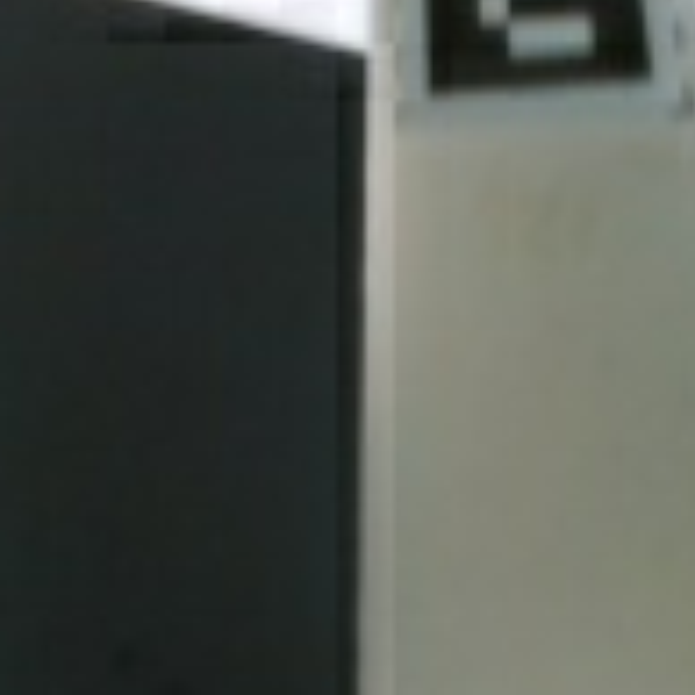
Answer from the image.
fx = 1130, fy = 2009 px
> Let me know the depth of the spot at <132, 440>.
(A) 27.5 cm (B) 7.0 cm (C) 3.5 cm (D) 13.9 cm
A
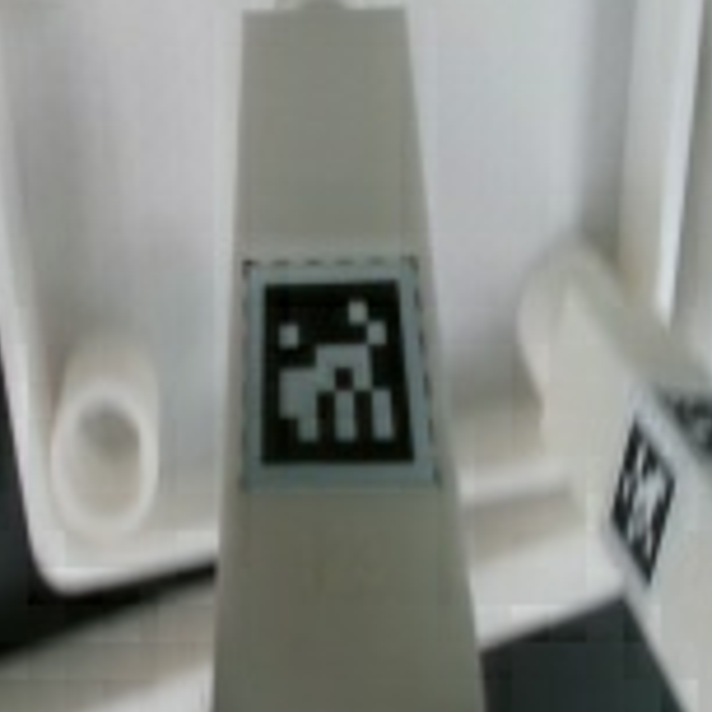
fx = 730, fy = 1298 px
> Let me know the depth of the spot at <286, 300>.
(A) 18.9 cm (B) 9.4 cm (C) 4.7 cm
B
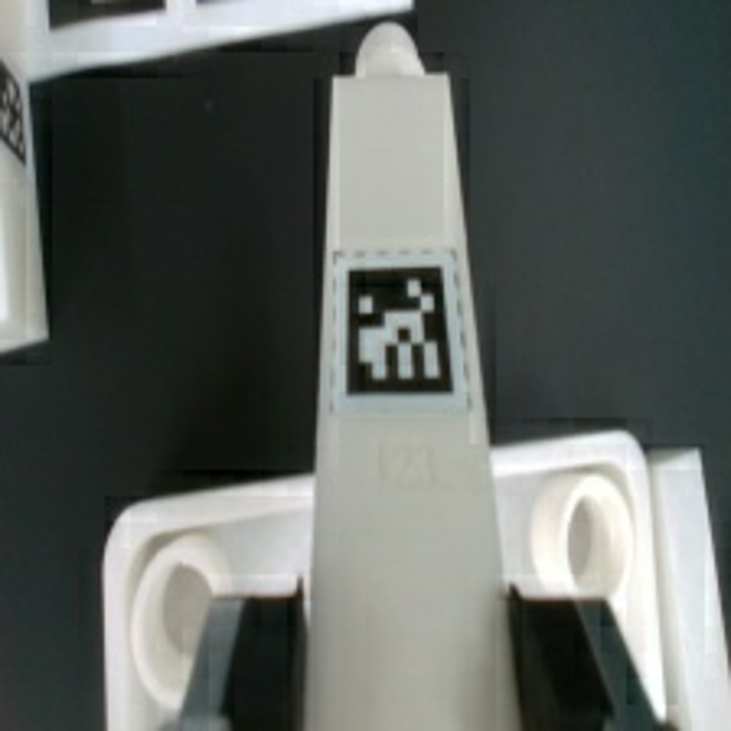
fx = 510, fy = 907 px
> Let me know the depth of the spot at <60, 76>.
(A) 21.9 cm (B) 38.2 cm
A
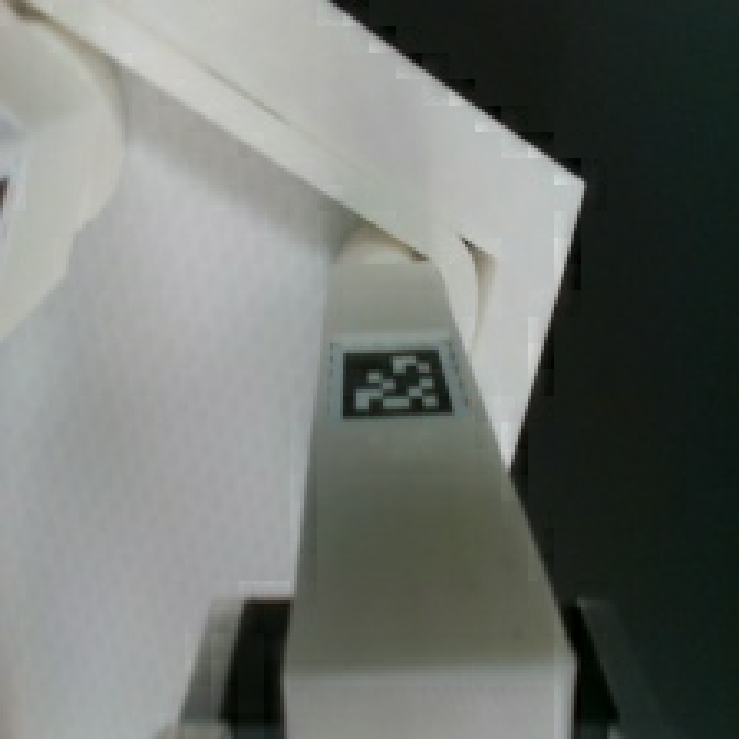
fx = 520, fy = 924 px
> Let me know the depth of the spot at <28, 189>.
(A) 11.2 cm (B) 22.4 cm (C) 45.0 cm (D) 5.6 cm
A
